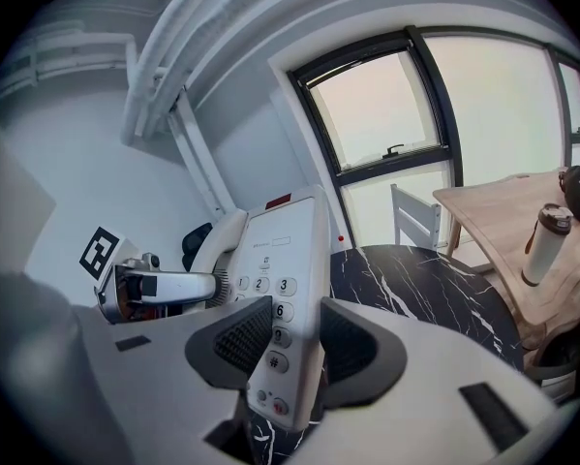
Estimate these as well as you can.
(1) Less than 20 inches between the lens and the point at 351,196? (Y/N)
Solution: N
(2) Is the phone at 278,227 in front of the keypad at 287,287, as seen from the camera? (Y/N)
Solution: N
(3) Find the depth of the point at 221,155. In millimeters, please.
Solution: ~1014 millimeters
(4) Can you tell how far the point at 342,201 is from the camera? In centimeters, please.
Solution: ~108.3 centimeters
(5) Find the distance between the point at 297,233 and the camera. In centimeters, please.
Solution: ~12.9 centimeters
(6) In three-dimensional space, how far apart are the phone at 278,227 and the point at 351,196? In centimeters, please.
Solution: ~111.1 centimeters
